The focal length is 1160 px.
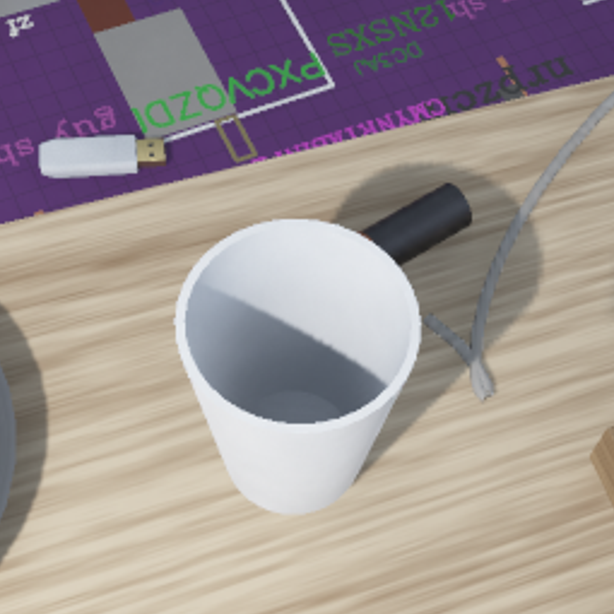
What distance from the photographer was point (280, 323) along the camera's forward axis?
0.427m

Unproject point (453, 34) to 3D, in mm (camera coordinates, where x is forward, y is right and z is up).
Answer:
(568, 70, 129)

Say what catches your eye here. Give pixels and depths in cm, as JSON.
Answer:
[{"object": "USB stick", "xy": [99, 155], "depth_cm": 51.5}, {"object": "cup", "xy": [297, 355], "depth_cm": 44.4}, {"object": "battery", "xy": [420, 225], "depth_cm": 48.7}]

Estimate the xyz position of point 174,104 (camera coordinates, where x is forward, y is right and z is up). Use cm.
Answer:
(54.0, -5.9, 9.0)

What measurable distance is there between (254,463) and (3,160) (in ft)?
0.681

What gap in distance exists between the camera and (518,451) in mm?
458

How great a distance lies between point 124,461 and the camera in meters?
0.452

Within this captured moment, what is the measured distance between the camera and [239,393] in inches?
17.56

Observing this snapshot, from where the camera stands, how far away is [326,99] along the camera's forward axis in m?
0.545

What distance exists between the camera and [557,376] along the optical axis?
476 millimetres

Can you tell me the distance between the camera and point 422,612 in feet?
1.391

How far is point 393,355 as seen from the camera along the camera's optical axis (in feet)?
1.284
